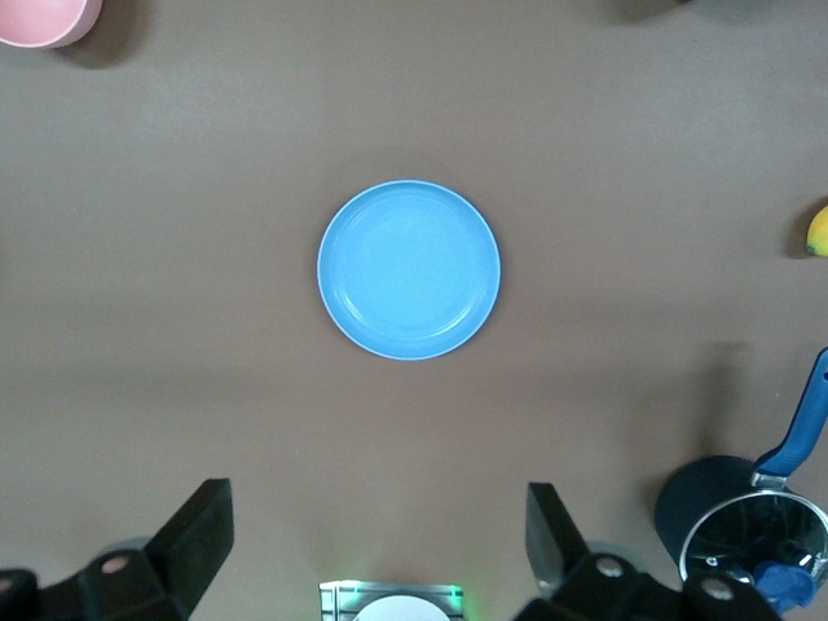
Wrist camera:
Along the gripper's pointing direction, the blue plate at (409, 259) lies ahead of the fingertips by 411 millimetres.
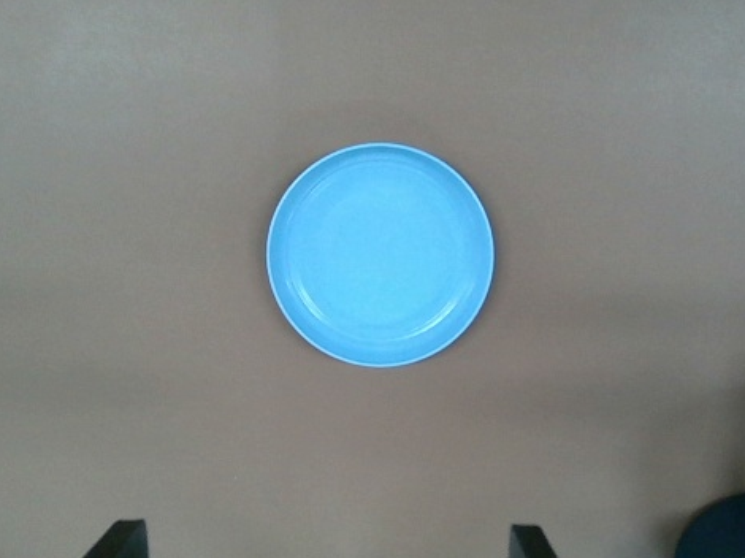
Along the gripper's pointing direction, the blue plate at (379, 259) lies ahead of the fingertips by 406 millimetres.
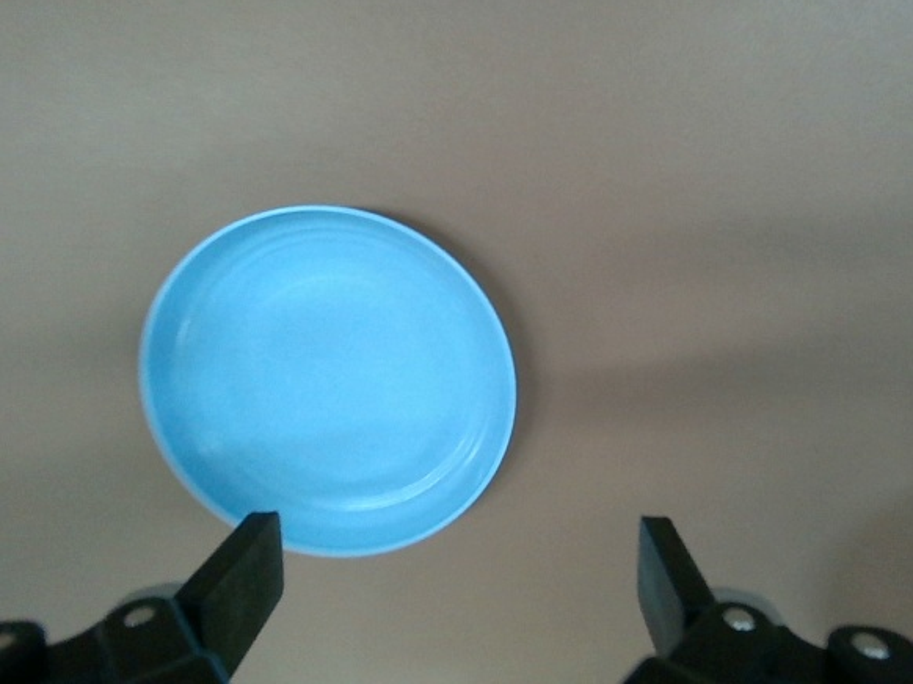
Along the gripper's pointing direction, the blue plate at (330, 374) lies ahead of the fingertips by 184 millimetres.
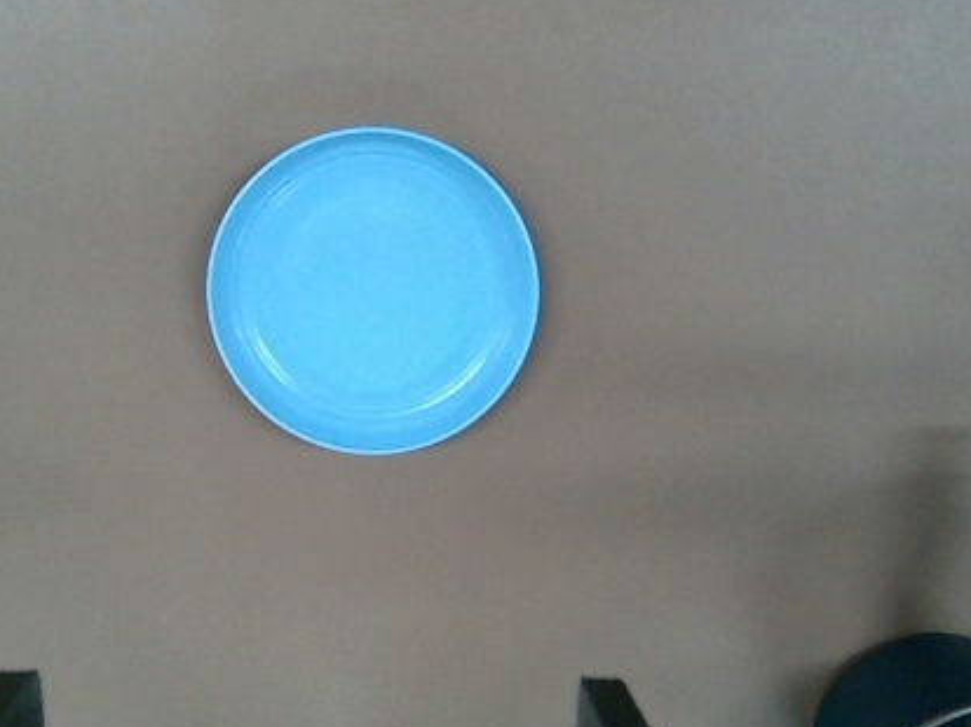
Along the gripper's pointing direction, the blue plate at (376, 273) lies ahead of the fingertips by 410 millimetres.
